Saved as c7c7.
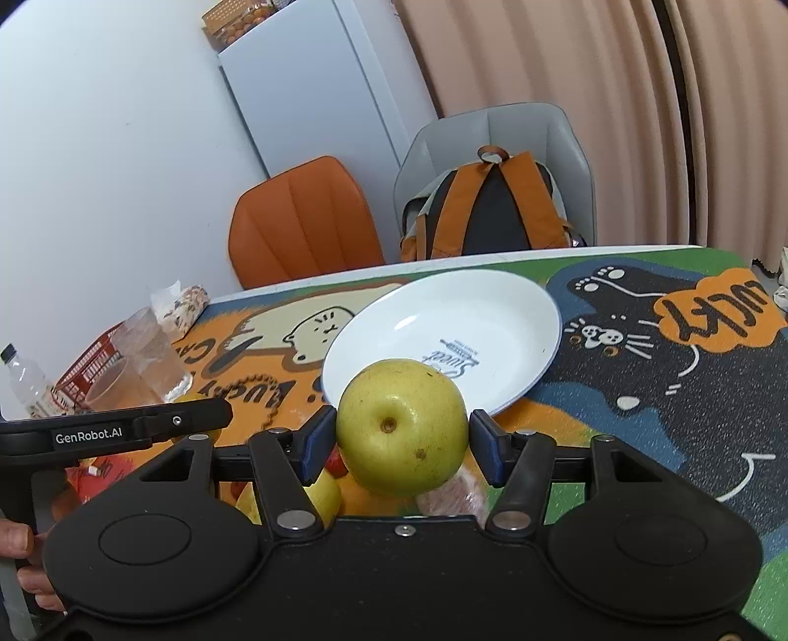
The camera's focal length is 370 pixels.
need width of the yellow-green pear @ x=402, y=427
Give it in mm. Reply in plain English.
48 millimetres wide.
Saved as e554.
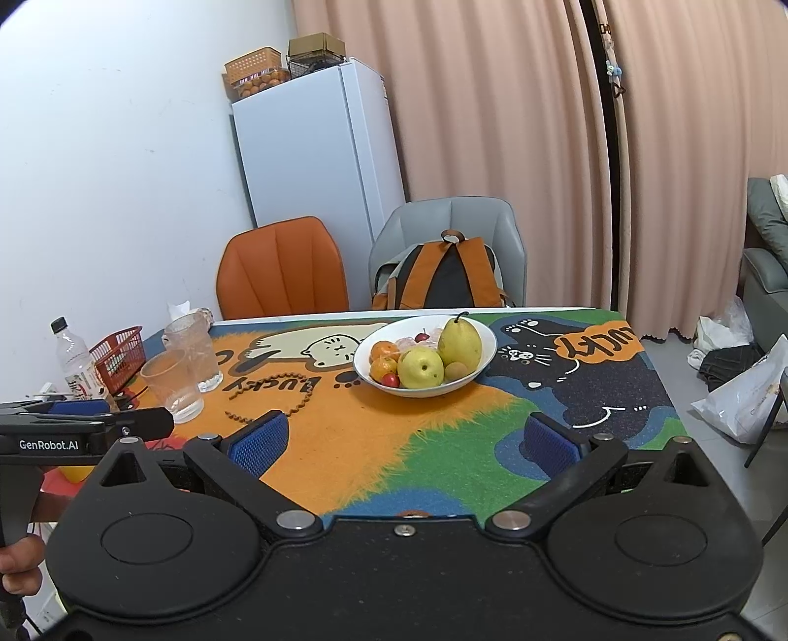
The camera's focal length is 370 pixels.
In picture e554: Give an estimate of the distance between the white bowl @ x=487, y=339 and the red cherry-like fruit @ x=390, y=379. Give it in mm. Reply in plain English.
I get 154 millimetres.
